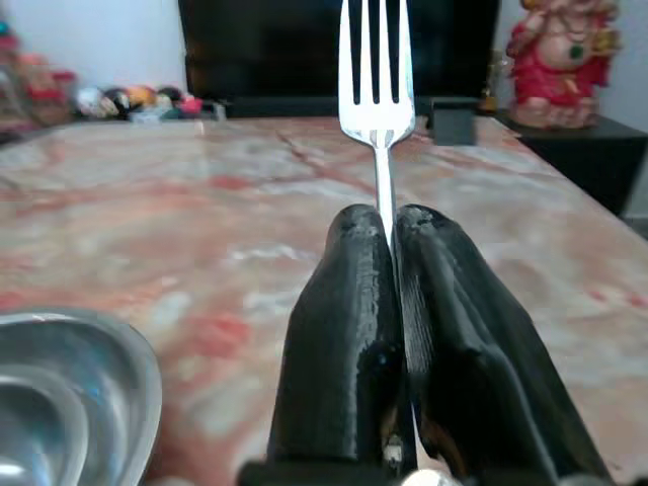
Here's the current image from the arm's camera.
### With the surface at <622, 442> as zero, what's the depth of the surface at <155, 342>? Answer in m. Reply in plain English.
0.064 metres.

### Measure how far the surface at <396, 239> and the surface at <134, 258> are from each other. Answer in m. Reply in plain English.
Somewhere around 0.299 metres.

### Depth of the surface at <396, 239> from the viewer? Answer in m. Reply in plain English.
Roughly 0.088 metres.

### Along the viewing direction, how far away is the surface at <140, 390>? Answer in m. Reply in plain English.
About 0.166 metres.

